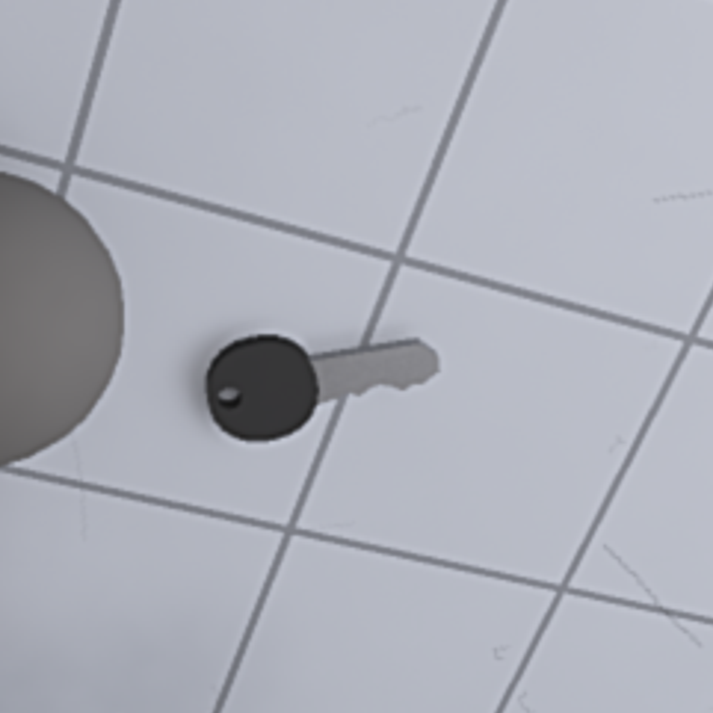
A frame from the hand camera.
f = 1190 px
Quick check: how far is the key near (303, 380) from the spot at (640, 534)?
Options: 205 millimeters | 125 millimeters | 76 millimeters | 47 millimeters
76 millimeters
What depth would a depth sensor at the camera report for the key near (303, 380)?
Options: 103 millimeters | 202 millimeters
202 millimeters
I need to know which is nearer the camera, the spot at (69, 116) or the spot at (119, 539).
Options: the spot at (69, 116) | the spot at (119, 539)
the spot at (69, 116)
